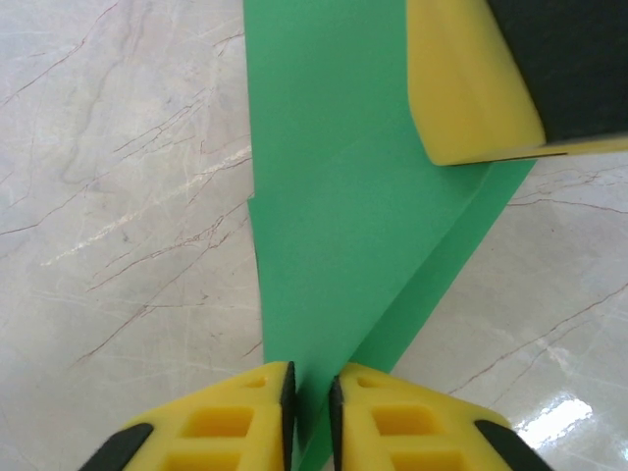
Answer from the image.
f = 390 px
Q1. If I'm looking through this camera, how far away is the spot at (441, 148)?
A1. 6.6 centimetres.

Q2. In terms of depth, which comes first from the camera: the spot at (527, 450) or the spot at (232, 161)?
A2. The spot at (527, 450).

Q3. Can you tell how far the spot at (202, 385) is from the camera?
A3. 11.4 centimetres.

